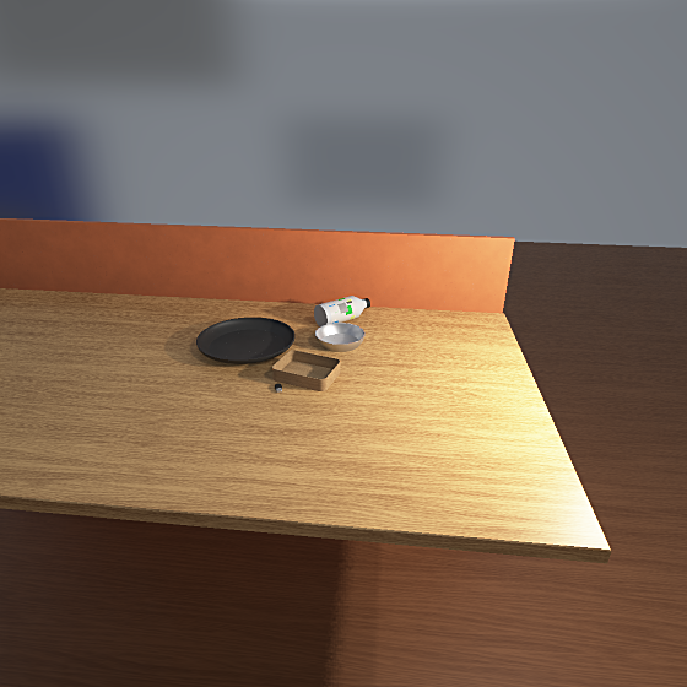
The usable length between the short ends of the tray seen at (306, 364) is 133mm.
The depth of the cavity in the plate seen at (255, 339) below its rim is 25mm.
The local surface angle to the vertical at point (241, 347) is 90°.
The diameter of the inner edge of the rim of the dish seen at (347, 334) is 127mm.
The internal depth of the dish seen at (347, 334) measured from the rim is 27mm.
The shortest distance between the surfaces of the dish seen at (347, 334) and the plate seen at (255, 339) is 53mm.
